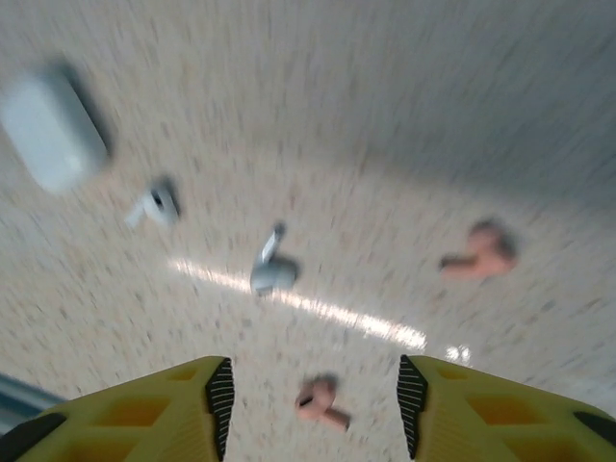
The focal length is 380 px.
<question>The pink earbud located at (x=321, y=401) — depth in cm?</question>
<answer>19.7</answer>
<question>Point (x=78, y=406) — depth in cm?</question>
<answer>6.5</answer>
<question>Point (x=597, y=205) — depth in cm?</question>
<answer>15.6</answer>
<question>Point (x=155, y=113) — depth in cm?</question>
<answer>19.2</answer>
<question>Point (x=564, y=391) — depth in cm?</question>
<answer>17.5</answer>
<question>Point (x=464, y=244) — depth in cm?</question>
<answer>17.2</answer>
